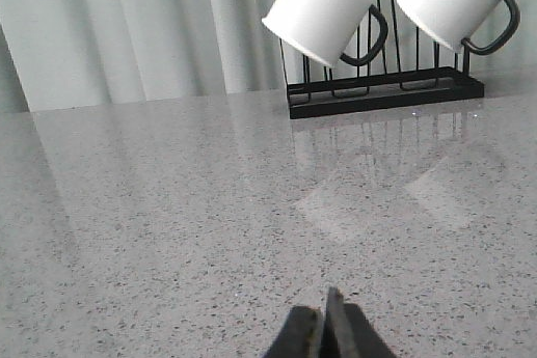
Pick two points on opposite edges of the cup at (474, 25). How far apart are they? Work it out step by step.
Actual span ≈ 10.0 cm
Edge pixels: (418, 25), (517, 25)
Span in pixels = 517 - 418 = 99 px
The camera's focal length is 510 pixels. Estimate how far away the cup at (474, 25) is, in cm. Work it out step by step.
Depth = focal length × actual span / span in pixels = 510 × 10.0 / 99 = 51.5 cm
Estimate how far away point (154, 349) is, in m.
0.239
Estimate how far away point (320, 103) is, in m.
0.581
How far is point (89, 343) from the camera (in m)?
0.247
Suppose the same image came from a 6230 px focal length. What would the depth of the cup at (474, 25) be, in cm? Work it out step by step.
Depth = focal length × actual span / span in pixels = 6230 × 10.0 / 99 = 629.3 cm
